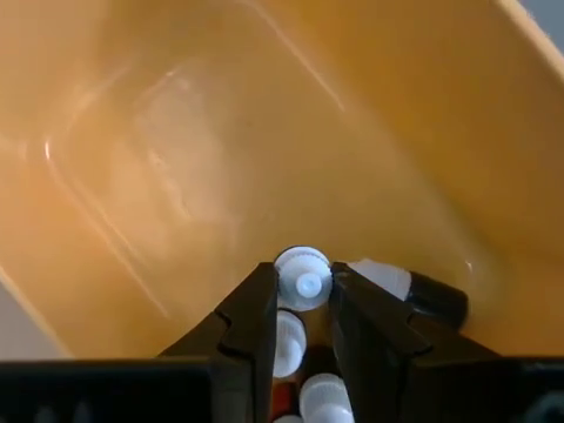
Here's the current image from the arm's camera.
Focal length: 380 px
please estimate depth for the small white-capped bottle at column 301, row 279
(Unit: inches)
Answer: 4.1 inches.
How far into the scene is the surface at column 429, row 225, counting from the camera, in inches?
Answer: 6.0 inches.
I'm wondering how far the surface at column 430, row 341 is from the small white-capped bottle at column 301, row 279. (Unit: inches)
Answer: 1.8 inches.
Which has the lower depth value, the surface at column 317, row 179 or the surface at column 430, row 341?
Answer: The surface at column 430, row 341.
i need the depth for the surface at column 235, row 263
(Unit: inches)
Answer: 6.1 inches.
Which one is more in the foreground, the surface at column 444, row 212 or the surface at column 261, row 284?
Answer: The surface at column 261, row 284.
